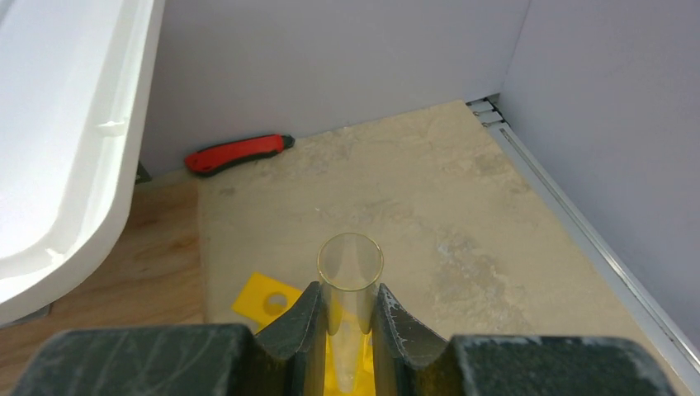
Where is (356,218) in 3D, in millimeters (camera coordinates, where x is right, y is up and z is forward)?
(0, -21, 472)

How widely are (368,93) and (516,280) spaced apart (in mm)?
329

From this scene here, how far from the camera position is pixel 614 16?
1.250ft

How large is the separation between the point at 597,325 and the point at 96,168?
450 mm

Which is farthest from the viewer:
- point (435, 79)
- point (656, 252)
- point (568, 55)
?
point (435, 79)

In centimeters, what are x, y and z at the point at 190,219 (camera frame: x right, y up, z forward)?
(-21.7, -2.3, 46.7)

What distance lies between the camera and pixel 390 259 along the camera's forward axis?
1.424ft

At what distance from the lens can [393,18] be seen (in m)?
0.46

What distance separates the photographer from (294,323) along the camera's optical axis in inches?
3.69

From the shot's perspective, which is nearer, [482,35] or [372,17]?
[372,17]

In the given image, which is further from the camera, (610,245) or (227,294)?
(610,245)

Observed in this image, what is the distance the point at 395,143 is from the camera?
1.801 feet

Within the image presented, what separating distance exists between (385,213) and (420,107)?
218mm

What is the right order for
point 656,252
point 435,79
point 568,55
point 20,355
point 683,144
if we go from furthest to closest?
point 435,79 → point 568,55 → point 656,252 → point 20,355 → point 683,144

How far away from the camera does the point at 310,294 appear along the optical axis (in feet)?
0.39

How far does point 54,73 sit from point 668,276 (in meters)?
0.56

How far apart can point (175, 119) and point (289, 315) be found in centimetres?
46.4

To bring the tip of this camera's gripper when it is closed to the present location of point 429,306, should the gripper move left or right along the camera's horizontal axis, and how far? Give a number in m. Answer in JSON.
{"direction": "right", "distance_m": 0.084}

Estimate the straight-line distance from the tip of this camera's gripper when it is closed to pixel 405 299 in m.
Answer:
0.27

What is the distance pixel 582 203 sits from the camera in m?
0.49

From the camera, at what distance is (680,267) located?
1.268 feet

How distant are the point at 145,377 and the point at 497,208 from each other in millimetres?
485

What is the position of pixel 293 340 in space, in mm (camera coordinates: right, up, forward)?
(-14, -32, 82)

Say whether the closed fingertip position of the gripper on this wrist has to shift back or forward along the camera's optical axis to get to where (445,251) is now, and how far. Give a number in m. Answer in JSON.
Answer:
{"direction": "forward", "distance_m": 0.290}

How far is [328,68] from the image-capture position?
19.21 inches

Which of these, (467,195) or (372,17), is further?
(467,195)

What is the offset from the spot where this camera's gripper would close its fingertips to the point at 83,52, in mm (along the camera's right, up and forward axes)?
(-123, 105, 16)
